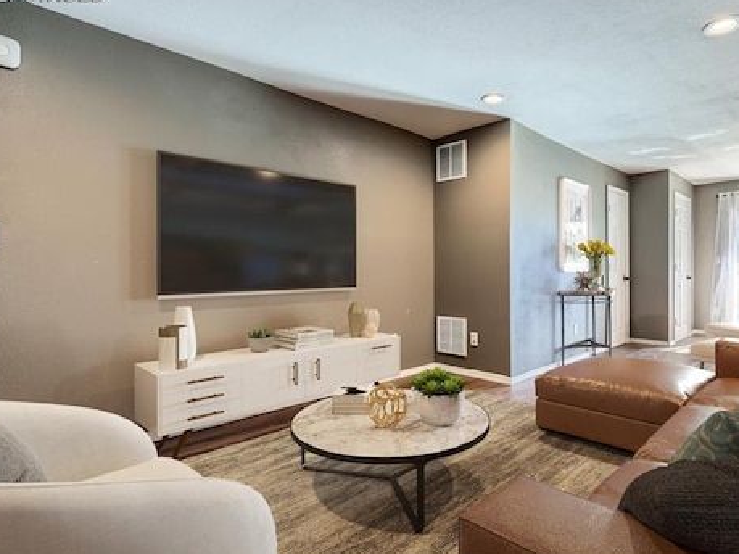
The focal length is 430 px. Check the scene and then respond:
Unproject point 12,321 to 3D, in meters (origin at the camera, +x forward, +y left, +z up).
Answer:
(2.39, 1.76, -0.22)

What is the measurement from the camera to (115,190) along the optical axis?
2.68 metres

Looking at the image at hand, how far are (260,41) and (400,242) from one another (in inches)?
81.1

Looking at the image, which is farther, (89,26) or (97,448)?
(89,26)

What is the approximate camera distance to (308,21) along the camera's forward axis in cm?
237

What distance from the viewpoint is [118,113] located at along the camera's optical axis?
269 centimetres

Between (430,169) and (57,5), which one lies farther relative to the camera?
(430,169)

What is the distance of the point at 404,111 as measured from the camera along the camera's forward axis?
366 centimetres

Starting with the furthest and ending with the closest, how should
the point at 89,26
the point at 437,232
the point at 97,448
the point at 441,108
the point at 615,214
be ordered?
the point at 615,214 → the point at 437,232 → the point at 441,108 → the point at 89,26 → the point at 97,448

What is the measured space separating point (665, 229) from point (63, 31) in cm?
625

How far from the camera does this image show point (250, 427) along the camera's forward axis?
116 inches

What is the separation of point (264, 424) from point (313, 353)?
0.55m

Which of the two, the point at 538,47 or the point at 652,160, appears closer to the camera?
the point at 538,47

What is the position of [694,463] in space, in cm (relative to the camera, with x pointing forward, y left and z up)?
(73, -60, -34)

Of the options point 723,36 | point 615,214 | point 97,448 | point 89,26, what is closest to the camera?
point 97,448

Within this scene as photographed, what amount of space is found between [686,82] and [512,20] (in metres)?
1.60

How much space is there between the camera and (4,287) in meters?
2.37

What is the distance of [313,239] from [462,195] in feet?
5.15

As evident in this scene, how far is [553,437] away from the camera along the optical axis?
8.17ft

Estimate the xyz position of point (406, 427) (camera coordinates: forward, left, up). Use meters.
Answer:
(1.87, -0.17, -0.65)

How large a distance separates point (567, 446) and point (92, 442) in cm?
222

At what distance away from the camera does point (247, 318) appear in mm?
3205

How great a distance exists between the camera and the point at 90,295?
261cm
